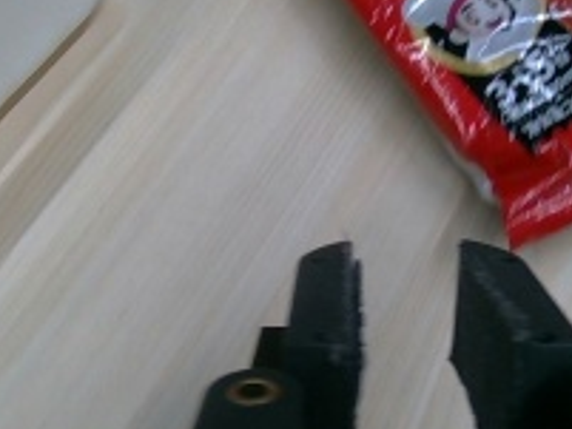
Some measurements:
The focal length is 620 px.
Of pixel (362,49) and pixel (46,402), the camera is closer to pixel (46,402).
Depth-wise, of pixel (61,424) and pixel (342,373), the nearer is pixel (342,373).
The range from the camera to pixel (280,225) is 19 cm.
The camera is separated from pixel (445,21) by 19 cm.
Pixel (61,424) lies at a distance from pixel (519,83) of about 16 cm.
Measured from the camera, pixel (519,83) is 17 cm away.
